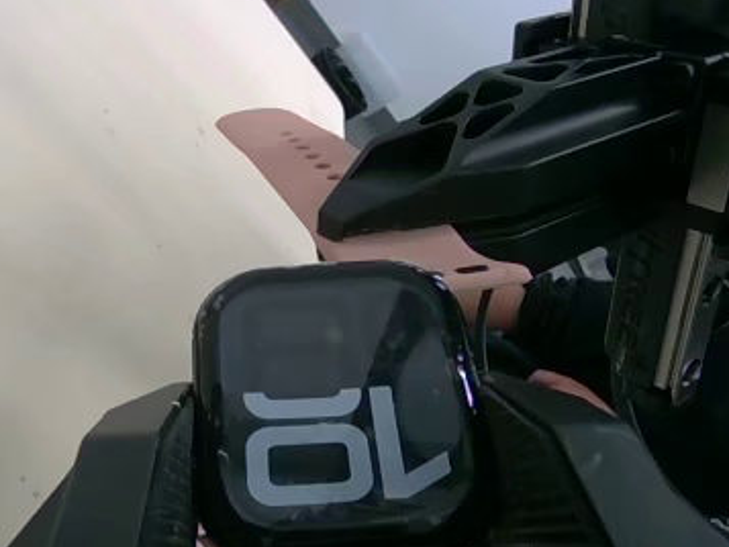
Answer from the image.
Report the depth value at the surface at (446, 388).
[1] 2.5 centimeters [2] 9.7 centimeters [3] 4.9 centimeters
2
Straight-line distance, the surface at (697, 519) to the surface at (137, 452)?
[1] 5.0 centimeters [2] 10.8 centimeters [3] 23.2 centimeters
1
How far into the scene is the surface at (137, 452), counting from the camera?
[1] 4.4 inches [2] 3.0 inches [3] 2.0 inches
2
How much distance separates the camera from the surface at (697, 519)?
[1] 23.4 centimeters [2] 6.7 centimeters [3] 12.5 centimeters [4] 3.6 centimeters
2
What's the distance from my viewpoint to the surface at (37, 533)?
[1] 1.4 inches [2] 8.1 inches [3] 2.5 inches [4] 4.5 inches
3
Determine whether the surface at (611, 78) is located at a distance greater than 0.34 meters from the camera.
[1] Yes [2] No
2
